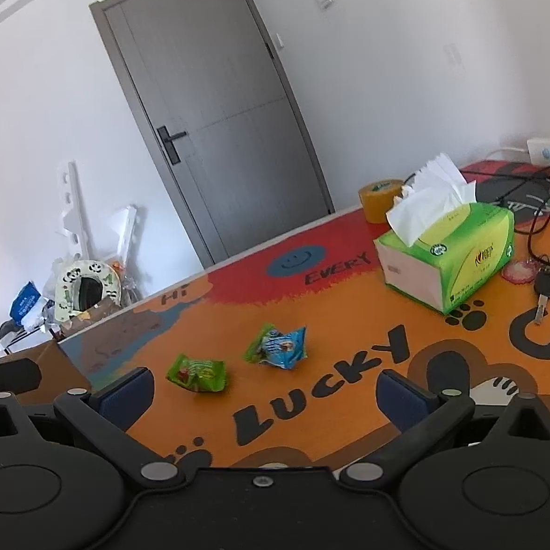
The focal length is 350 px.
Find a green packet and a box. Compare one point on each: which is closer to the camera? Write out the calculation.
Green packet: at (199, 376), depth ~ 32.5 cm
Box: at (457, 256), depth ~ 27.3 cm
Comparison: 27.3 < 32.5
Closer: box
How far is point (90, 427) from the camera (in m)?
0.069
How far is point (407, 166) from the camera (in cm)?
107.5
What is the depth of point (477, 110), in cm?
63.1
